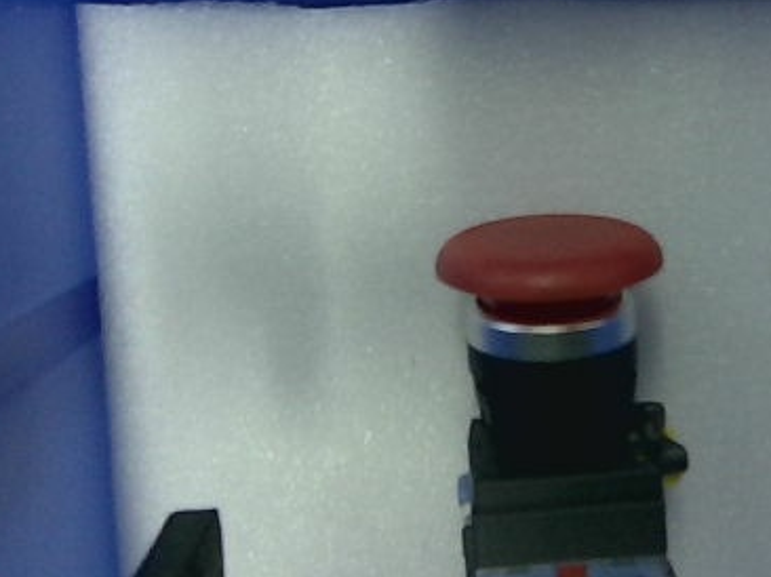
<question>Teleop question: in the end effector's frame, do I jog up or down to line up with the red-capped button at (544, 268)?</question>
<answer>up</answer>
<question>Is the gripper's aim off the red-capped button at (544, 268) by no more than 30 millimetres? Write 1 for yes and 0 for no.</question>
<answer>0</answer>
